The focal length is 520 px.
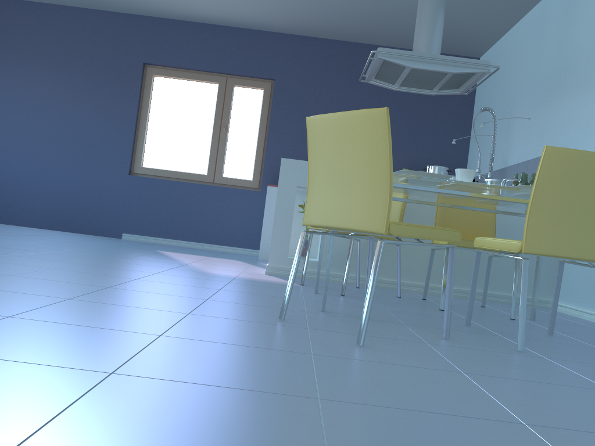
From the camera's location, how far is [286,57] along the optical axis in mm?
5744

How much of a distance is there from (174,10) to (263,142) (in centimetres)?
168

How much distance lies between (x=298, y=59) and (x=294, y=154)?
106 cm

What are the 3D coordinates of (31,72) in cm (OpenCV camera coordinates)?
(-296, -167, 572)

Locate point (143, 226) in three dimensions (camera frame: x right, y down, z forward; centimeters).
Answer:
(-170, 4, 569)

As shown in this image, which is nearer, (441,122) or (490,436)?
(490,436)

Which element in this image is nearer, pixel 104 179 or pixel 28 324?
pixel 28 324

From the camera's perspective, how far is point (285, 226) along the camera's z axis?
3.51 metres

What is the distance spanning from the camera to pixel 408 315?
7.52 feet

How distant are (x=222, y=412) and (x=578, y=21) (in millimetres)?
3947

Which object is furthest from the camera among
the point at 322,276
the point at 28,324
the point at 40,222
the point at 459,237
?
the point at 40,222

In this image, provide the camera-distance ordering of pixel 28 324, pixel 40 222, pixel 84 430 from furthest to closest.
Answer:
pixel 40 222 → pixel 28 324 → pixel 84 430

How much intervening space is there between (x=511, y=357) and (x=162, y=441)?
1253mm

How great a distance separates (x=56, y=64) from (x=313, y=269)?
13.5 feet

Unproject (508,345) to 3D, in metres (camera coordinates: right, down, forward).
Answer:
(0.75, 0.43, 1.82)

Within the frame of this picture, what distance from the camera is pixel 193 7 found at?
5365mm

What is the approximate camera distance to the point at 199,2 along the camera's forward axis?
5.22 metres

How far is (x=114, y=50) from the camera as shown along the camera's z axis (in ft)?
18.8

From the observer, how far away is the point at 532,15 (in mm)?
4478

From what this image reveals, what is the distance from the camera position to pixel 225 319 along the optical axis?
1644 millimetres

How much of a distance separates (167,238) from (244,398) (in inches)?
196

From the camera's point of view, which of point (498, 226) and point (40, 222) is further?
point (40, 222)

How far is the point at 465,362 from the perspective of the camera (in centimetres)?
144
